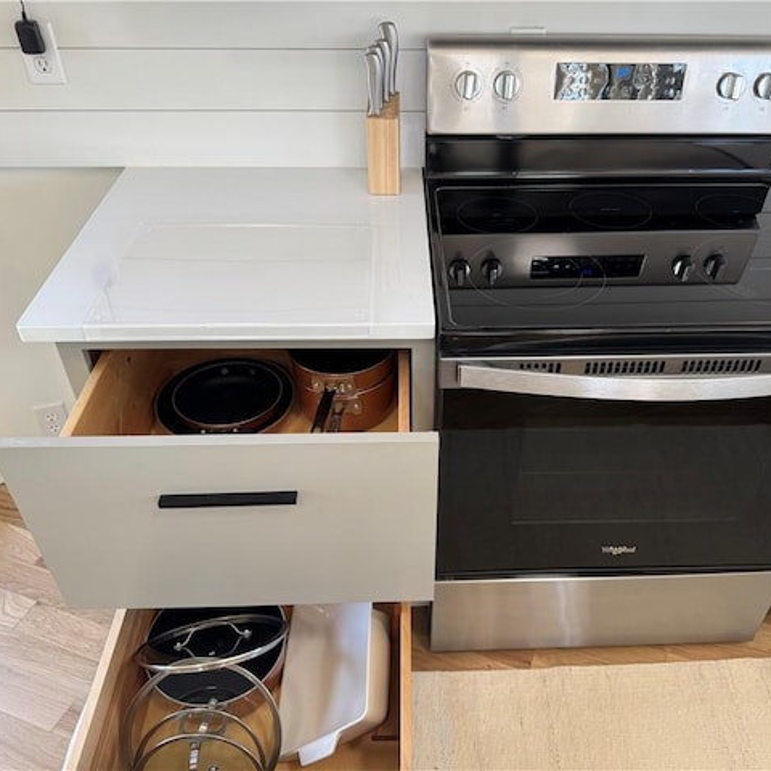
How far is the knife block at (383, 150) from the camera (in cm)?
128.4
